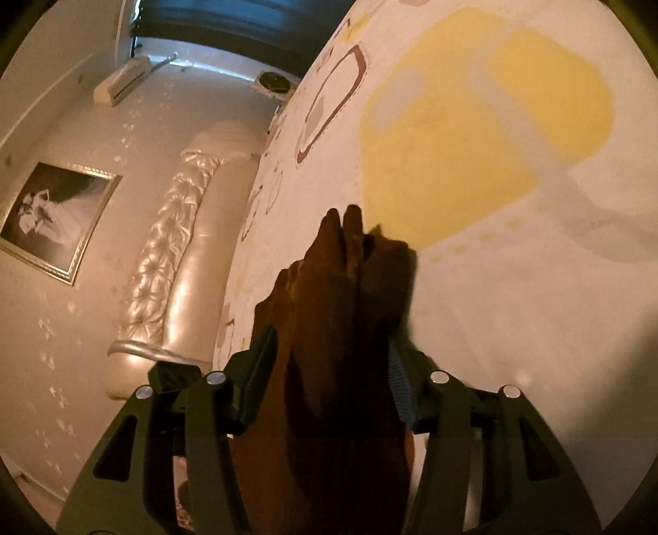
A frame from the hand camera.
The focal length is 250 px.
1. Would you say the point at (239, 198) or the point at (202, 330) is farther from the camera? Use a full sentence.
For the point at (239, 198) versus the point at (202, 330), the deeper object is the point at (239, 198).
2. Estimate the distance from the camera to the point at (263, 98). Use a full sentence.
The camera sees the point at (263, 98) at a depth of 83.2 in.
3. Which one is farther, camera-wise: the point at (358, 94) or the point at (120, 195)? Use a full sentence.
Comparing the point at (358, 94) with the point at (120, 195), the object at greater depth is the point at (120, 195).
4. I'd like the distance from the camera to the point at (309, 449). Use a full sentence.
The camera is separated from the point at (309, 449) by 3.6 in.
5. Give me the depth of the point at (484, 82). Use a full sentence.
The camera is separated from the point at (484, 82) by 3.5 in.
